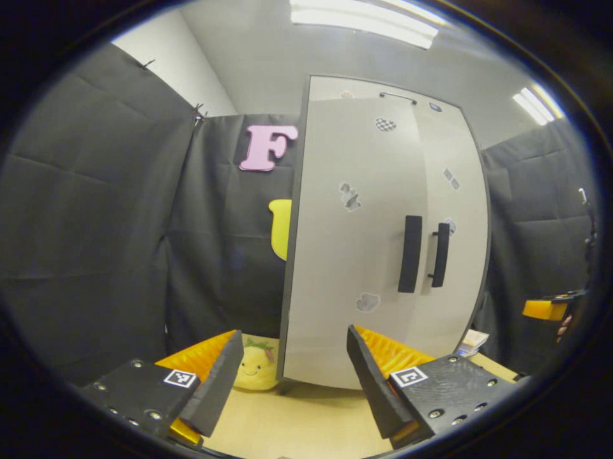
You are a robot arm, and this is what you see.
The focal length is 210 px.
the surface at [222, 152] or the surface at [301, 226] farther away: surface at [222, 152]
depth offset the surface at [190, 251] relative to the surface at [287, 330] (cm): 48.5
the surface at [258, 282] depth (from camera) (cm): 92.9
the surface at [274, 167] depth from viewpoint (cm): 101.3
